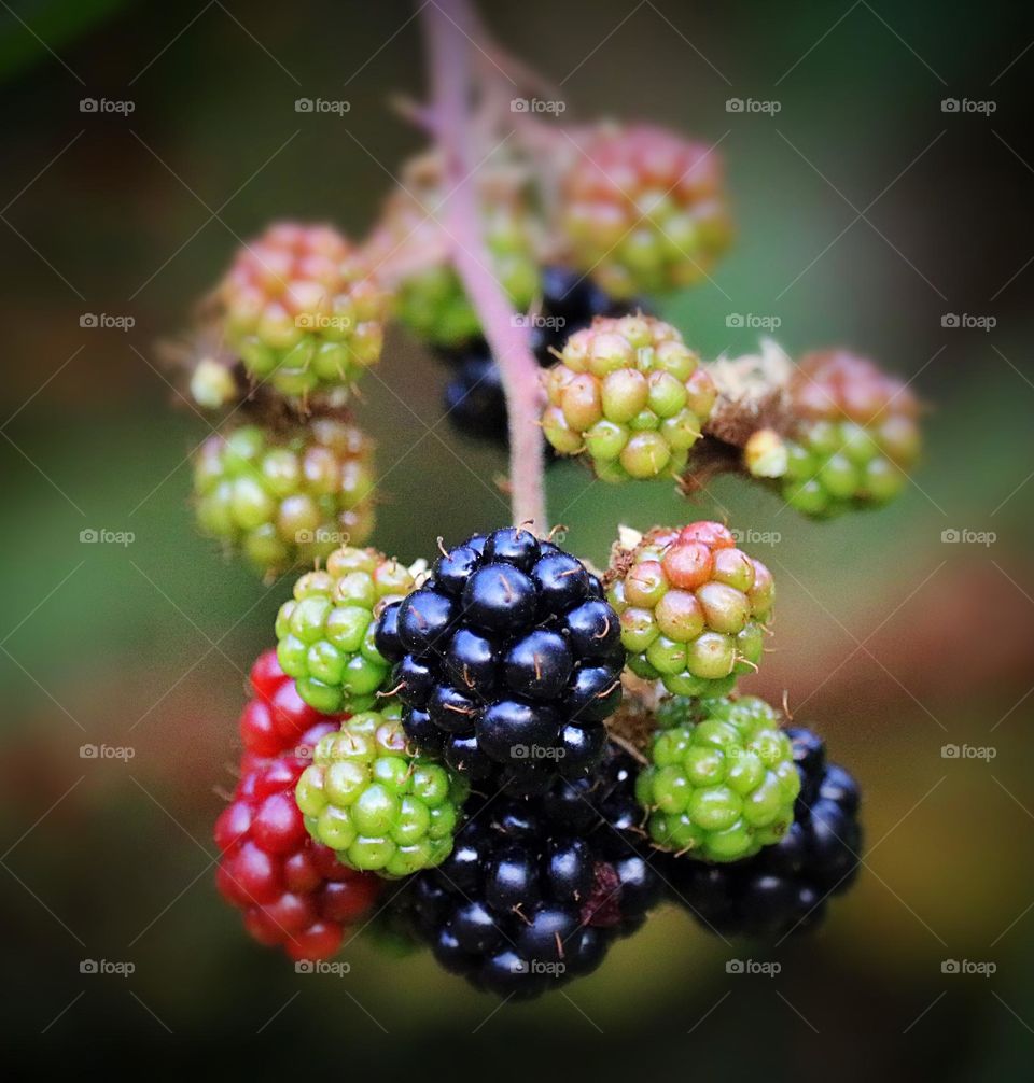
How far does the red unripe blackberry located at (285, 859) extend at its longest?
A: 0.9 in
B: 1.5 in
A

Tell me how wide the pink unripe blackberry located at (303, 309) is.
0.5 in.

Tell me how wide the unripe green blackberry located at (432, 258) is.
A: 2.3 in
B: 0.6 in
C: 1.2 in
B

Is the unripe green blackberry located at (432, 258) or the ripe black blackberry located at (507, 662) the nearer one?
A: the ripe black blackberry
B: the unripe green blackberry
A

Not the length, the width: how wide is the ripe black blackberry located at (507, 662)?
0.7 in.

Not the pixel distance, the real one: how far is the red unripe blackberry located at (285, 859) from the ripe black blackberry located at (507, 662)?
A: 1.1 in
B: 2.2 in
A

